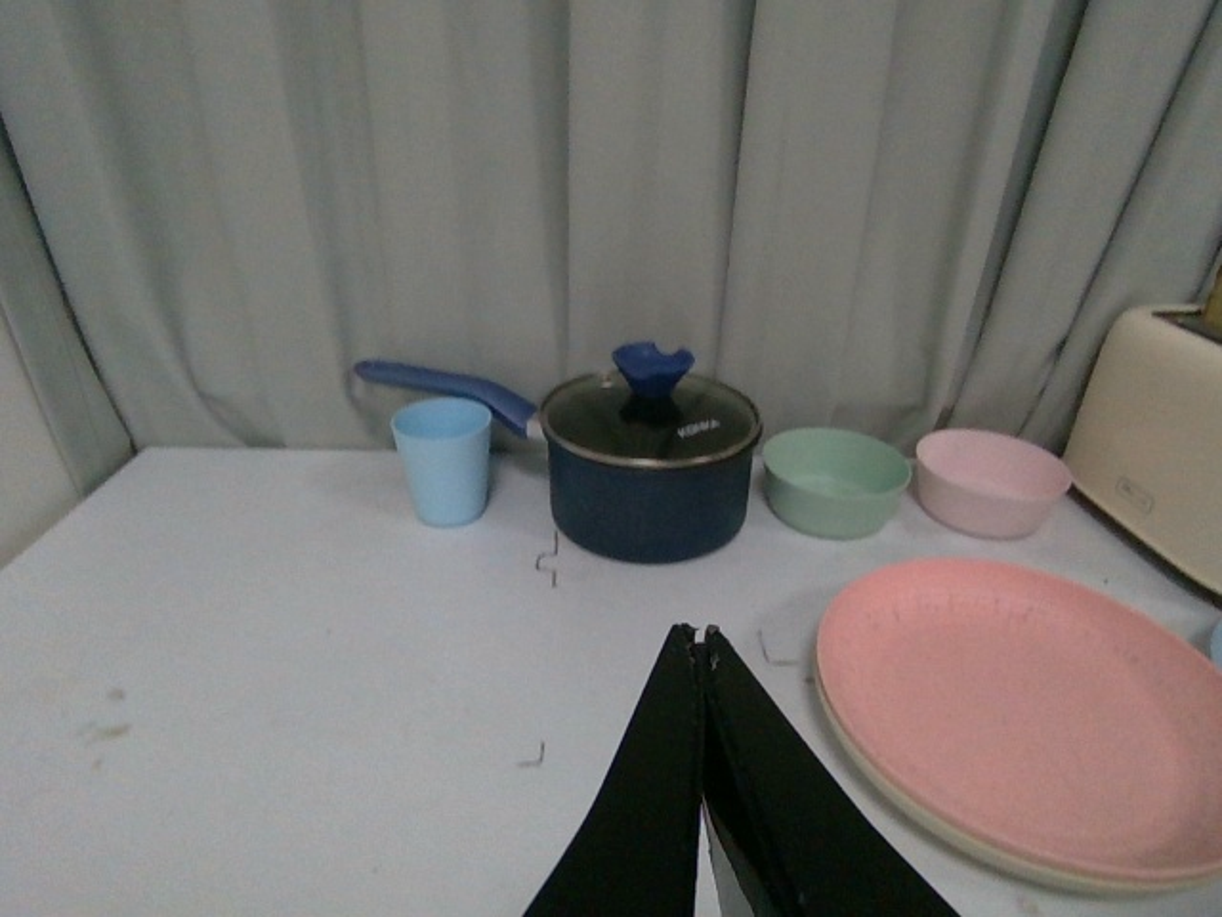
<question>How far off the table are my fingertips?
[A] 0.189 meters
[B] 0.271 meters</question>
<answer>B</answer>
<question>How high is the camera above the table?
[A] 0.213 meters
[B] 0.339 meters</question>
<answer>B</answer>
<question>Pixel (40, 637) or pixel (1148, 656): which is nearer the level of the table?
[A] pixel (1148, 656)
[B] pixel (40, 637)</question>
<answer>B</answer>
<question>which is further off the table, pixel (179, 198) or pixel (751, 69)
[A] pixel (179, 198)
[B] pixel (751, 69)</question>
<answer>B</answer>
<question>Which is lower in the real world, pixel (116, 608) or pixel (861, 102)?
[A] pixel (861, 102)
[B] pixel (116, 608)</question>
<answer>B</answer>
